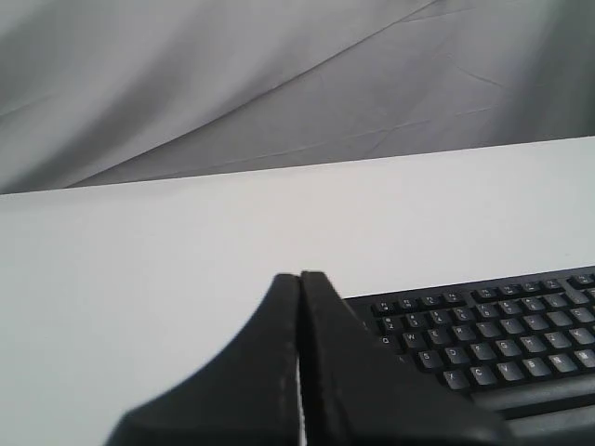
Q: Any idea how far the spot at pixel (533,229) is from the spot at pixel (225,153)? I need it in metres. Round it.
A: 0.67 metres.
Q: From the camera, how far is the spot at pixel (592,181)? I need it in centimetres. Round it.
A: 56 centimetres.
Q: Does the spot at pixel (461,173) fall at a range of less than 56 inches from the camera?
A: Yes.
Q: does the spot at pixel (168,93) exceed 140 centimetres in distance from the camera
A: No.
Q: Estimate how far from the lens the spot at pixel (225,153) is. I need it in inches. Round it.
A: 40 inches.
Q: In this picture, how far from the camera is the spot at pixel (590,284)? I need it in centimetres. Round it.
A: 37 centimetres.
